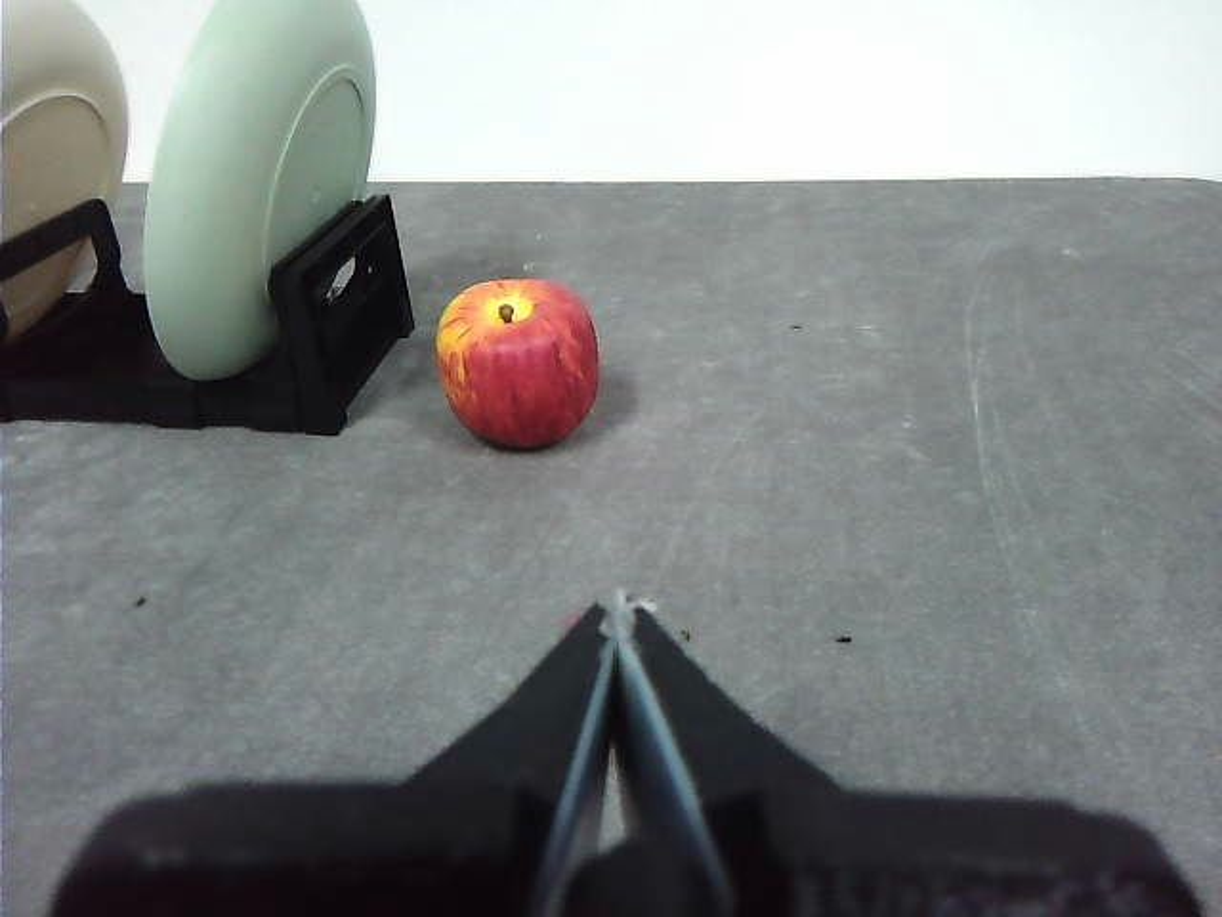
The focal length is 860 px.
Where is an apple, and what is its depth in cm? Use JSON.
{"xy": [516, 339], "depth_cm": 35.0}
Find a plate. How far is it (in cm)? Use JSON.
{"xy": [264, 144], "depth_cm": 32.9}
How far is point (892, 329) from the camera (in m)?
0.474
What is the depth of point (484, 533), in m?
0.336
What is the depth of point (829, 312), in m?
0.496
